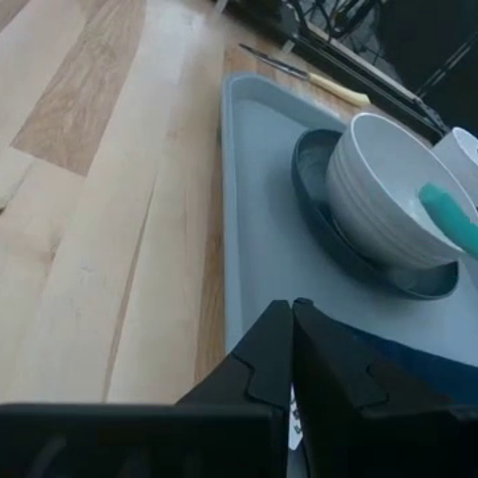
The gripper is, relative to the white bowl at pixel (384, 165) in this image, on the left.
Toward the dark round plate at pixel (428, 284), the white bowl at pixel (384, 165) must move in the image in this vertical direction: down.
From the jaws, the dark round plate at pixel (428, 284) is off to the right as seen in the photo.
